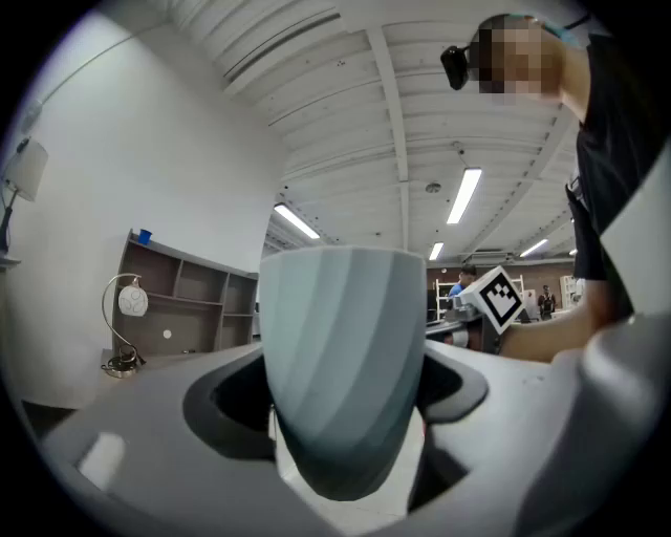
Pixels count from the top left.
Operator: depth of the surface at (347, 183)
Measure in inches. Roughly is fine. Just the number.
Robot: 87
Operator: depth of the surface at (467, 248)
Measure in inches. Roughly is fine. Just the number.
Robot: 156
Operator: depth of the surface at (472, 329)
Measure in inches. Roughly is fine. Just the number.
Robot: 6
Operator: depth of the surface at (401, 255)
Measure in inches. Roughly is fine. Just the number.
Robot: 3
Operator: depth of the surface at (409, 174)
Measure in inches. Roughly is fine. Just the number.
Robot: 76
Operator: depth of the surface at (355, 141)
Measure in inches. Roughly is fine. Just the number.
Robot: 60
